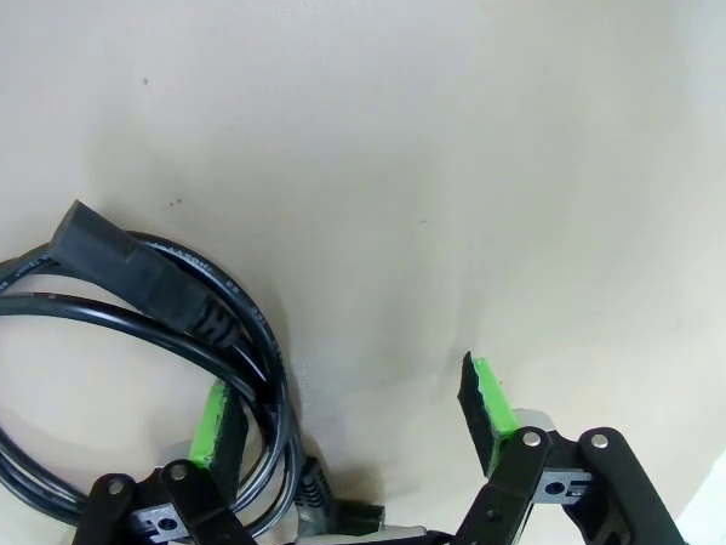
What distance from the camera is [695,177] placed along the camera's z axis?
5.74 inches

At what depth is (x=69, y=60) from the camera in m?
0.099

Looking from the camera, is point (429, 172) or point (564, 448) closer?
point (564, 448)

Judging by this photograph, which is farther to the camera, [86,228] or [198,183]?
[198,183]

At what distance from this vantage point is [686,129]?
0.137 metres

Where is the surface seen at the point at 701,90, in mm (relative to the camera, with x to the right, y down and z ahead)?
(139, -75, 131)

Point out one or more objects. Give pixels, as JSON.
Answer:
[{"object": "glossy black coiled cable", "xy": [119, 317]}]

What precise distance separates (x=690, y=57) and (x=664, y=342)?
0.437 feet

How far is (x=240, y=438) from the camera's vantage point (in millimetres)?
129

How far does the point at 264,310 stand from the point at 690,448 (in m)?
0.299

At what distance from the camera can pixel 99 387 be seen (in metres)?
0.143

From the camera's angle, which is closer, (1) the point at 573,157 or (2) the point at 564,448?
(2) the point at 564,448

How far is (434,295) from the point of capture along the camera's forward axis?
14.8cm

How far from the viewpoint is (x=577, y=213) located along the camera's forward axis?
0.144 m

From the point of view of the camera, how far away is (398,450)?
175 mm

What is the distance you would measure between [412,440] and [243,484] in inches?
2.81

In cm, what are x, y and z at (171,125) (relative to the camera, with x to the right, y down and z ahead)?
(-5.5, -4.2, 11.3)

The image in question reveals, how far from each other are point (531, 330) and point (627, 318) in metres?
0.051
